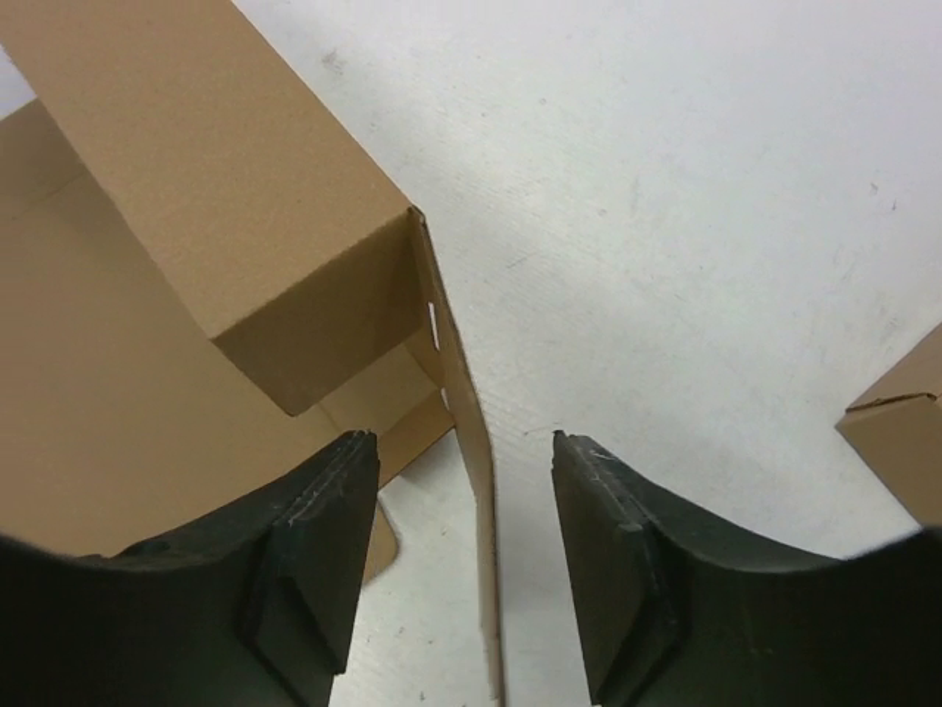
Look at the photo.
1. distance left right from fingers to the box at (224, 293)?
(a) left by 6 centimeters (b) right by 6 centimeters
a
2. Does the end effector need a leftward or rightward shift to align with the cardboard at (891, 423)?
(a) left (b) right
b
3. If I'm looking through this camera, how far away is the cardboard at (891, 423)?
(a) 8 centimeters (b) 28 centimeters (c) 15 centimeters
b
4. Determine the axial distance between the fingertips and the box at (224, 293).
2 centimeters.
